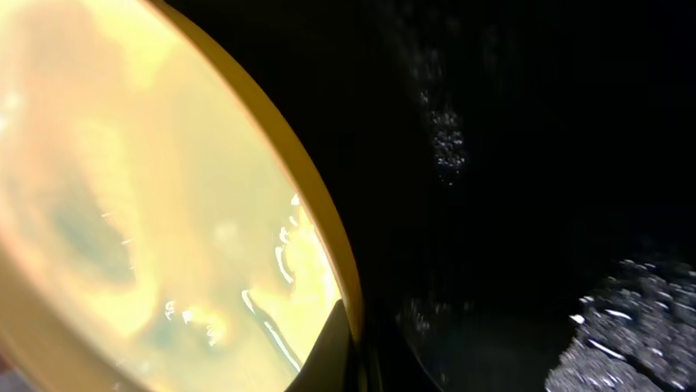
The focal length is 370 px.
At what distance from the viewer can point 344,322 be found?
0.078 meters

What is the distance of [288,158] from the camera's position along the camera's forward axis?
85 mm

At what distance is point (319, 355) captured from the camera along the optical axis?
0.216 ft

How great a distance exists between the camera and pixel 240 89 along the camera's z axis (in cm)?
8.4
